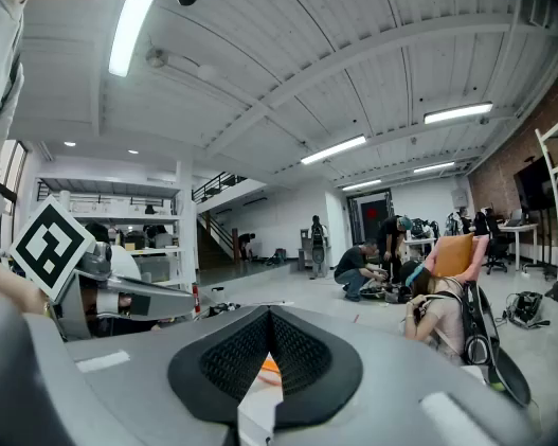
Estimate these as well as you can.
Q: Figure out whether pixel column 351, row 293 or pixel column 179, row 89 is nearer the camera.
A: pixel column 179, row 89
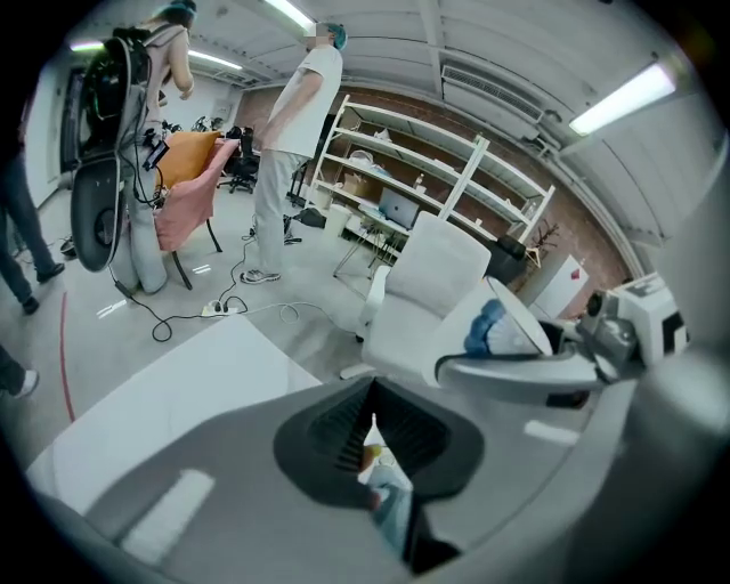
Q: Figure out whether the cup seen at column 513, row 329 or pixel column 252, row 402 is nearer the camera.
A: cup seen at column 513, row 329
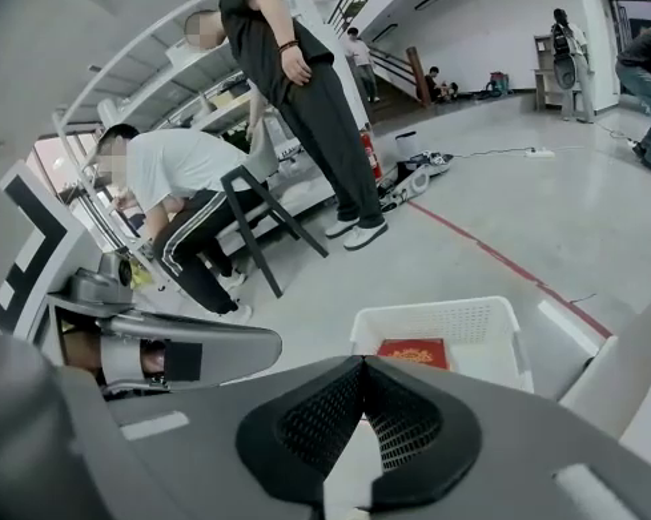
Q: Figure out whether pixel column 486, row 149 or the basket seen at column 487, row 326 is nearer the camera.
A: basket seen at column 487, row 326
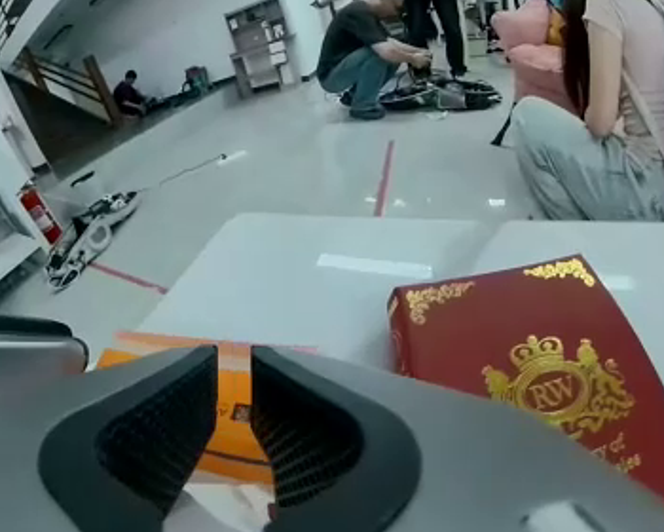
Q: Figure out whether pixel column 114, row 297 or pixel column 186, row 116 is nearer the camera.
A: pixel column 114, row 297
